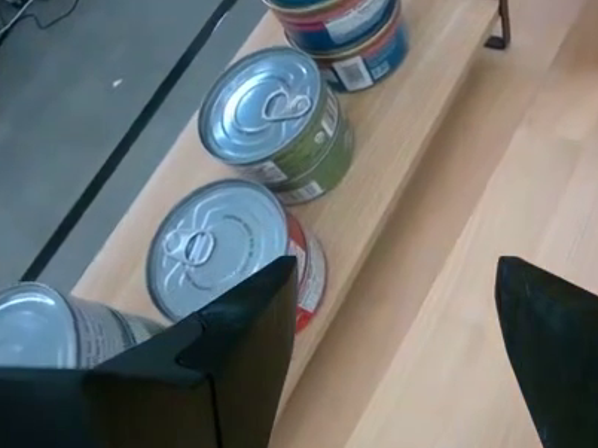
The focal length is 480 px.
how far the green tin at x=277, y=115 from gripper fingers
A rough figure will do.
roughly 8 in
